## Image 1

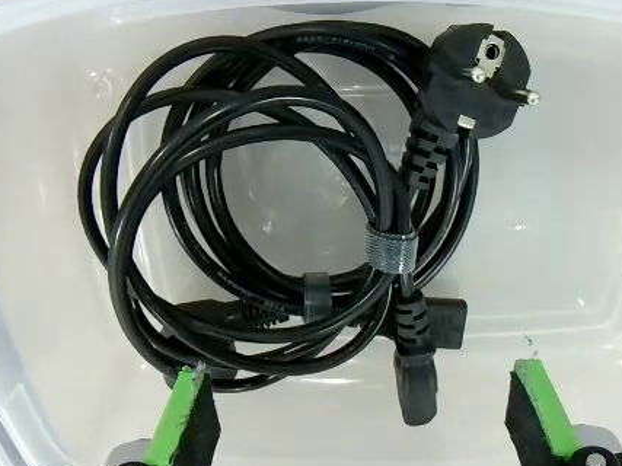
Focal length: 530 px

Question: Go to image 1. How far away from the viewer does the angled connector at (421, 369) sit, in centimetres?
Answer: I'd estimate 21.2 centimetres.

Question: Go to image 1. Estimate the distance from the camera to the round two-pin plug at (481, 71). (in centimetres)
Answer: It's 15.0 centimetres away.

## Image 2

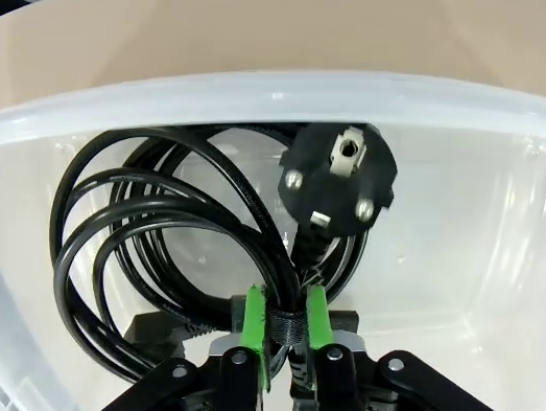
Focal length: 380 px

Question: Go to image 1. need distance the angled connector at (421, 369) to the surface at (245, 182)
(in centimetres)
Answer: About 11.0 centimetres, straight-line.

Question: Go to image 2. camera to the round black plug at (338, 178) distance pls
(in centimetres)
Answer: 12.1 centimetres, roughly.

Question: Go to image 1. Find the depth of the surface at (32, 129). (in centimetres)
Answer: About 19.8 centimetres from the camera.

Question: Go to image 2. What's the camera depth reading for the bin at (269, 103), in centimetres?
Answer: About 7.9 centimetres from the camera.

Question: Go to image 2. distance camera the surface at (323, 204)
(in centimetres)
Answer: Around 12.5 centimetres.

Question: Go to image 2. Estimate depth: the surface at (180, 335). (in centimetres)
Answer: It's about 20.4 centimetres away.

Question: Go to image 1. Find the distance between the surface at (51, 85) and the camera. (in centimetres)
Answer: 19.8 centimetres or so.

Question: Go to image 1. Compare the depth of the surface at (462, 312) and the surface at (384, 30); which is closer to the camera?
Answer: The closer one is the surface at (384, 30).

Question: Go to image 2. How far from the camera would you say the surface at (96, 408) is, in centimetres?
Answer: About 20.3 centimetres.

